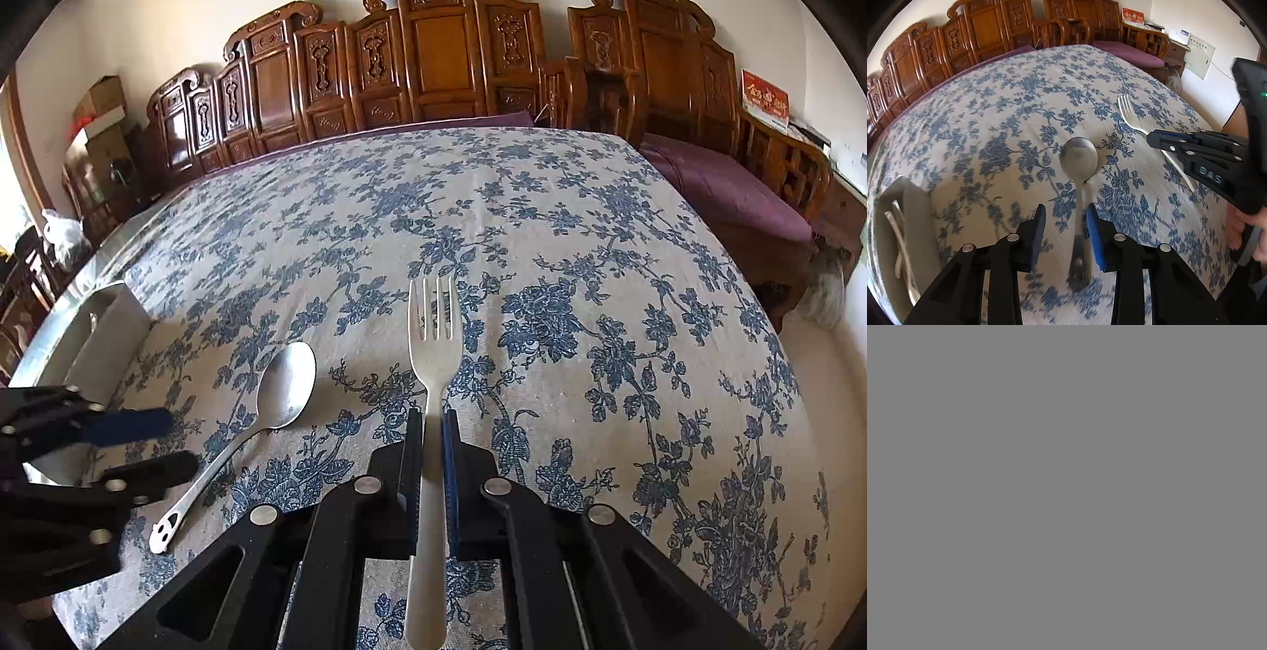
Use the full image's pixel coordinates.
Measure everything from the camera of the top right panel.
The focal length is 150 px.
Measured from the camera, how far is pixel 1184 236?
126mm

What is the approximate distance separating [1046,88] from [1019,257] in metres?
0.285

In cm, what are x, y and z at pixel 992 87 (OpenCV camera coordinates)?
(-17.3, -19.2, 29.2)

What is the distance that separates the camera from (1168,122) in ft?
0.729

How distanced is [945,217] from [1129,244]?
0.660 feet

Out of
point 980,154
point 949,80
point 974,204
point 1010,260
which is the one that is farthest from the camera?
point 949,80

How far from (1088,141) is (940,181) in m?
0.216

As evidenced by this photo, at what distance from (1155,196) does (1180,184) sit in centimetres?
4.8

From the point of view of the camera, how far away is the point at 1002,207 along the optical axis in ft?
0.501

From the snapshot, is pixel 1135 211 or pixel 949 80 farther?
pixel 949 80

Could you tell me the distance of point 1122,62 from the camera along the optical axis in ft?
1.218

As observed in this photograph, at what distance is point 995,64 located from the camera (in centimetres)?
39.5

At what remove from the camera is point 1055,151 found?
0.619 feet

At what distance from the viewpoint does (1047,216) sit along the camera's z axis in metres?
0.148

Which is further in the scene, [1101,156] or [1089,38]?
[1089,38]

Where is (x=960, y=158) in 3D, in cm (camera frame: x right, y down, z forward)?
(-15.7, -1.7, 18.7)

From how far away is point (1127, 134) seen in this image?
0.204 m
